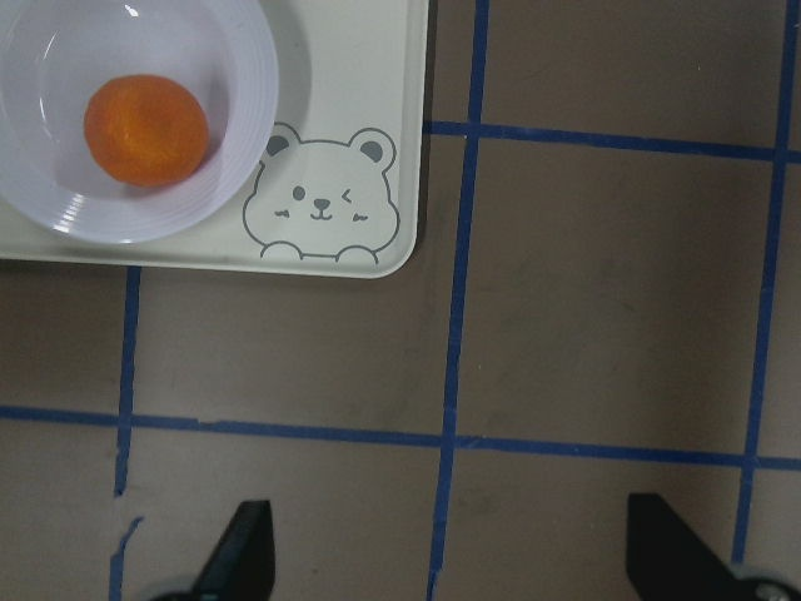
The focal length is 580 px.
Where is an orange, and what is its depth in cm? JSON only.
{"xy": [145, 128], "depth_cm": 38.6}
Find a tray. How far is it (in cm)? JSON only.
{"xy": [327, 205], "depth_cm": 43.1}
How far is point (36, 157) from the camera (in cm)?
42.5
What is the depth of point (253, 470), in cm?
44.0
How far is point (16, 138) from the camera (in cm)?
42.5
